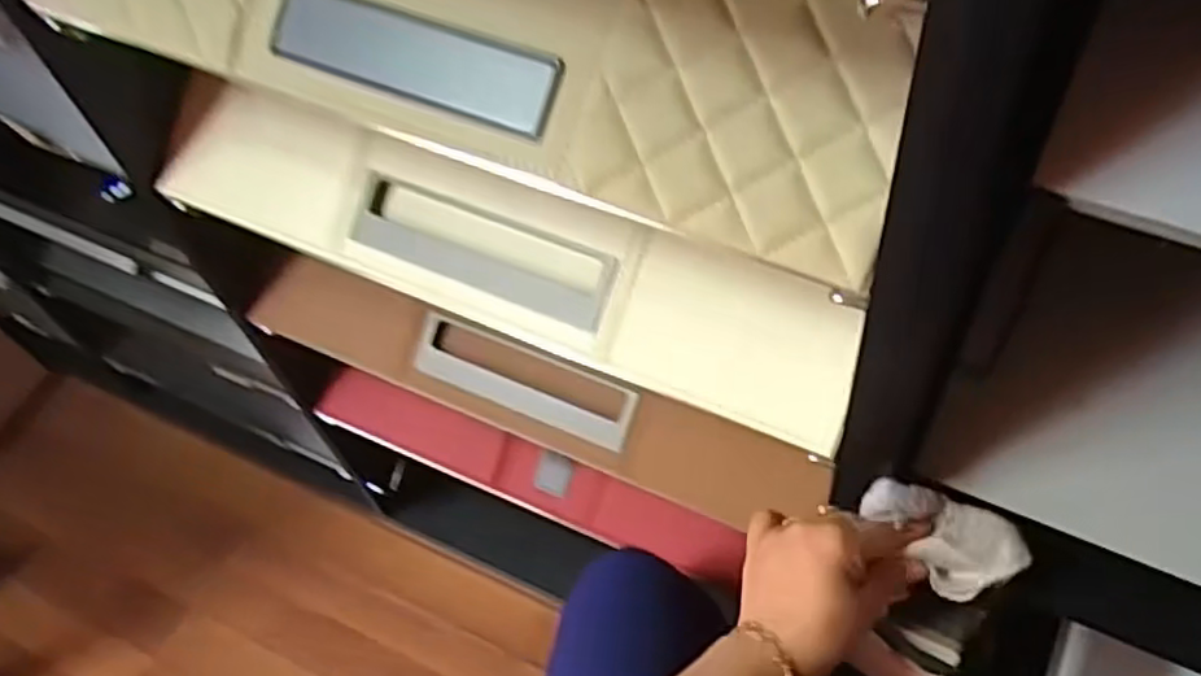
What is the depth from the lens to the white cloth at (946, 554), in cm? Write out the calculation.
Opposite edges: (888, 477), (997, 587)
True span parallel to the image plane: about 9.3 cm
Apparent span = sqrt((997 - 888)^2 + (587 - 477)^2) = 155 px
Focal length: about 870 px
Depth = focal length * true span / apparent span = 870 * 9.3 / 155 = 52.2 cm
